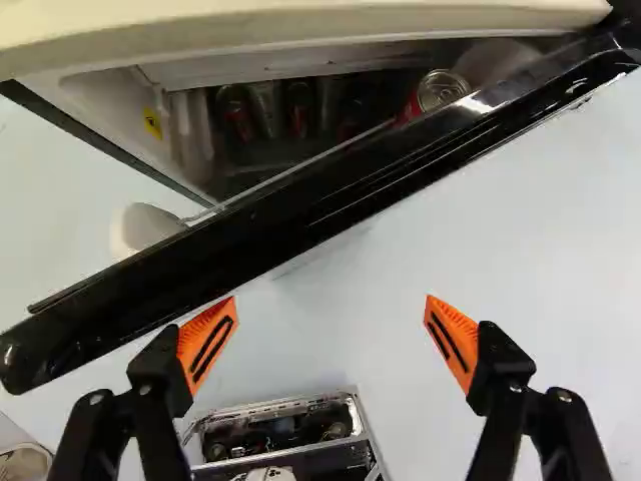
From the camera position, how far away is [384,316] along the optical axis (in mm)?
935

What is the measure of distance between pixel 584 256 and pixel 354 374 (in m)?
1.132

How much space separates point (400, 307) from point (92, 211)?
120.1 centimetres

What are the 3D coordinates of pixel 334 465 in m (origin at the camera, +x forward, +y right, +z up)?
(0.575, 0.009, -0.521)

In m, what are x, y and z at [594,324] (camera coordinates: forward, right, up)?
(1.015, 1.157, -0.319)

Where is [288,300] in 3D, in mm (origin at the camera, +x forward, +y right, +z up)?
(901, -155, -184)

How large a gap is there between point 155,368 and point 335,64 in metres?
0.330

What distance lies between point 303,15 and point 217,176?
0.375 metres

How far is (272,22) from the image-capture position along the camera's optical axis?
0.455ft

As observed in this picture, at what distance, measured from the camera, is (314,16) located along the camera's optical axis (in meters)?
0.140

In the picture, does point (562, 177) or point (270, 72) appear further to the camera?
point (562, 177)

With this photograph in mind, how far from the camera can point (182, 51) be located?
146 mm

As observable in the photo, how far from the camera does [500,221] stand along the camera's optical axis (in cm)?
100.6

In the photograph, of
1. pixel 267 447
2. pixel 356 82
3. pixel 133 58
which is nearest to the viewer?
pixel 133 58

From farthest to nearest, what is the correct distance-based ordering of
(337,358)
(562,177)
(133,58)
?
(562,177) > (337,358) > (133,58)

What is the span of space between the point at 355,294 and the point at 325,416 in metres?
0.423

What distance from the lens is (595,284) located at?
102.8 centimetres

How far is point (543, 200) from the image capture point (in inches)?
40.62

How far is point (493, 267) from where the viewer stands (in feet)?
3.251

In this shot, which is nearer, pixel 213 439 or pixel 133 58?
pixel 133 58

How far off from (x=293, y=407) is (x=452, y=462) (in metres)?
0.678

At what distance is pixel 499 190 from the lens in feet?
3.336

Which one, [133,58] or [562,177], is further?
[562,177]
